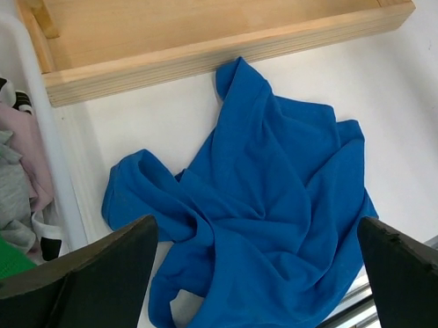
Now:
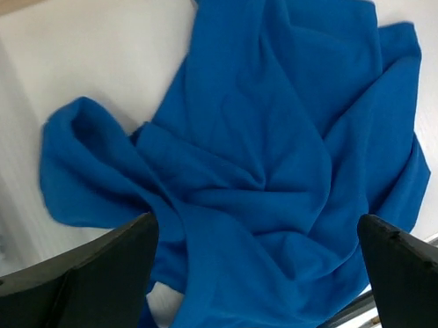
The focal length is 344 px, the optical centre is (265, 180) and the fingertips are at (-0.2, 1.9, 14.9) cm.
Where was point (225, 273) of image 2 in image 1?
[239, 275]
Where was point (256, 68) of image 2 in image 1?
[259, 139]
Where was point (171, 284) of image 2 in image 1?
[195, 288]
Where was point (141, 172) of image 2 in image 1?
[186, 198]
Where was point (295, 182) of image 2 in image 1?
[286, 216]
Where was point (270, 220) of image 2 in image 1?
[268, 243]
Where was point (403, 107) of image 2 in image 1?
[356, 170]
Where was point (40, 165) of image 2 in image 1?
[104, 195]
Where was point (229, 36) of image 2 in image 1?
[243, 120]
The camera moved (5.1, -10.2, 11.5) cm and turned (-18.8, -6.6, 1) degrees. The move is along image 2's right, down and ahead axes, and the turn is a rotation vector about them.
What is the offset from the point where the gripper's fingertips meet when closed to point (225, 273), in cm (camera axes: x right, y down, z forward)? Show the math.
In image 1: (239, 275)
Lens distortion: small
With the camera's turn undone = (239, 275) rotated by (18.8, 6.6, -1) degrees = (280, 160)
Shift in y = 160 - 273 = -113 px
Pixels from centre = 160 - 180 = -20 px
Depth = (focal length · move down - pixels from centre · move ahead) / shift = (344 · (-10.2) - (-20) · 11.5) / (-113) = (-3508.8 - (-230)) / (-113) = -3278.8 / (-113) = 29.0 cm
Right of the camera = (x - centre x) · depth / focal length = (225 - 265) · 29.0 / 344 = -3.4 cm
Down from the camera = (y - centre y) · depth / focal length = (273 - 180) · 29.0 / 344 = 7.8 cm
From the fingertips = (right, down, depth) - fingertips = (-3.4, 7.8, 29.0) - (-0.2, 1.9, 14.9) = (-3.2, 5.9, 14.1) cm
If I closed now, would that point be between the fingertips? no
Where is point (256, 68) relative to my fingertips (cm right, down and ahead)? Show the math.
In image 1: (259, 139)
Lens distortion: small
With the camera's turn undone = (259, 139) rotated by (18.8, 6.6, -1) degrees = (299, 14)
Shift in y = 14 - 68 = -54 px
Pixels from centre = 14 - 180 = -166 px
Depth = (focal length · move down - pixels from centre · move ahead) / shift = (344 · (-10.2) - (-166) · 11.5) / (-54) = (-3508.8 - (-1909)) / (-54) = -1599.8 / (-54) = 29.6 cm
Right of the camera = (x - centre x) · depth / focal length = (256 - 265) · 29.6 / 344 = -0.8 cm
Down from the camera = (y - centre y) · depth / focal length = (68 - 180) · 29.6 / 344 = -9.6 cm
From the fingertips = (right, down, depth) - fingertips = (-0.8, -9.6, 29.6) - (-0.2, 1.9, 14.9) = (-0.6, -11.5, 14.7) cm
If I closed now, would that point be between the fingertips? no
